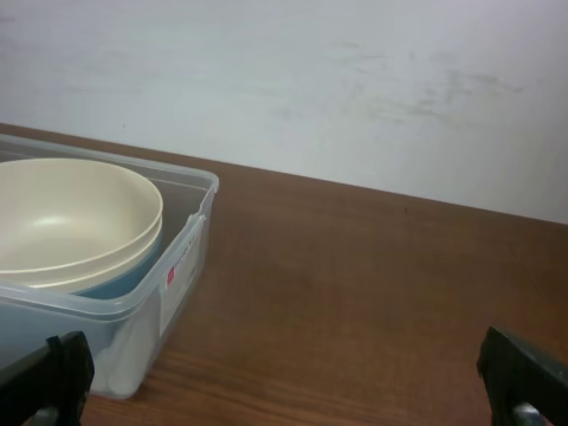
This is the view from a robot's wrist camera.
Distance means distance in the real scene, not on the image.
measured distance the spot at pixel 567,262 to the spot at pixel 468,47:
31 cm
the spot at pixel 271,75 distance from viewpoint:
56 cm
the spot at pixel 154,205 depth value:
32 cm
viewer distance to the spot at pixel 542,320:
40 cm
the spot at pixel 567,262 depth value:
51 cm
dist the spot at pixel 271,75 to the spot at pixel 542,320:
45 cm
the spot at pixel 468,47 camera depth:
51 cm
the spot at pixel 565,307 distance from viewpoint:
42 cm
